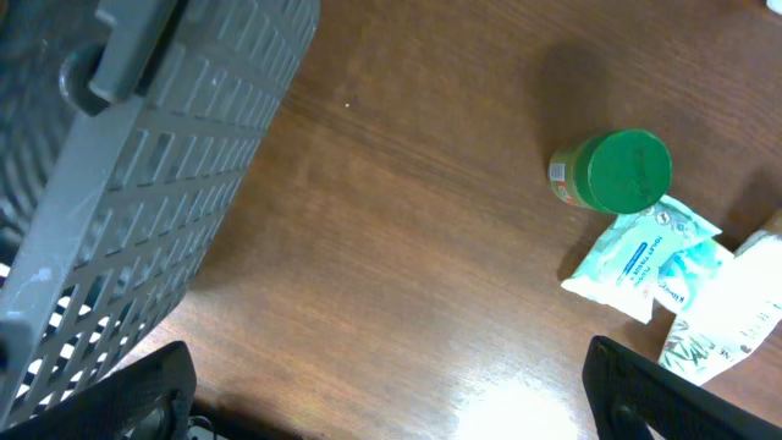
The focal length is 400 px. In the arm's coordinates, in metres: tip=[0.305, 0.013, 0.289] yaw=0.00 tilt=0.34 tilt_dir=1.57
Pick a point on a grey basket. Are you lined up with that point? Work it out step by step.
Grey basket: at (155, 157)
Spot straight below the gripper: (391, 221)
Error right in the image ≈ -0.104 m
Error up in the image ≈ 0.051 m
Image right, in the arm's axes = (cos(yaw), sin(yaw)) = (cos(0.00), sin(0.00)) = (1.000, 0.000)
Image up, in the arm's axes = (-sin(yaw), cos(yaw)) = (0.000, 1.000)
Move = error right × image right + error up × image up = -0.104 × (1.000, 0.000) + 0.051 × (0.000, 1.000) = (-0.104, 0.051) m
Goal = tip + move = (0.305, 0.013) + (-0.104, 0.051) = (0.201, 0.064) m
Distance to move = √((-0.104)² + 0.051²) = 0.116 m
Lined up (within 0.02 m)? 0.116 ≥ 0.02, so no
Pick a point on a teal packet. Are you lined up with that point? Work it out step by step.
Teal packet: at (650, 234)
Spot straight below the gripper: (391, 221)
Error right in the image ≈ 0.230 m
Error up in the image ≈ -0.003 m
Image right, in the arm's axes = (cos(yaw), sin(yaw)) = (cos(0.00), sin(0.00)) = (1.000, 0.000)
Image up, in the arm's axes = (-sin(yaw), cos(yaw)) = (0.000, 1.000)
Move = error right × image right + error up × image up = 0.230 × (1.000, 0.000) + (-0.003) × (0.000, 1.000) = (0.230, -0.003) m
Goal = tip + move = (0.305, 0.013) + (0.230, -0.003) = (0.535, 0.010) m
Distance to move = √(0.230² + (-0.003)²) = 0.230 m
Lined up (within 0.02 m)? 0.230 ≥ 0.02, so no
